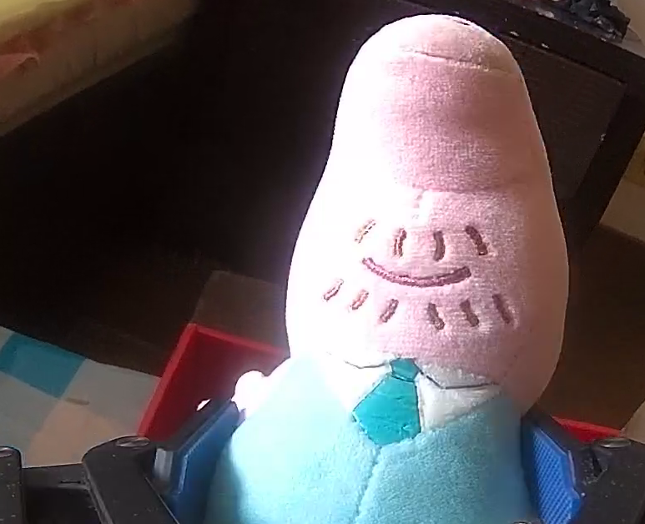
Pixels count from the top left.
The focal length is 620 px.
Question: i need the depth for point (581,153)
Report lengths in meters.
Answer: 0.656m.

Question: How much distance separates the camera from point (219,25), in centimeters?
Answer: 70.2cm.

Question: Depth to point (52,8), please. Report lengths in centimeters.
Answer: 41.7cm.

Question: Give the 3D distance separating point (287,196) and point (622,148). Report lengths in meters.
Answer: 0.411m.

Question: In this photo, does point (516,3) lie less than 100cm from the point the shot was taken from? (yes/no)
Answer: Yes.

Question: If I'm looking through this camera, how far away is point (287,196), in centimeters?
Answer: 78.8cm.

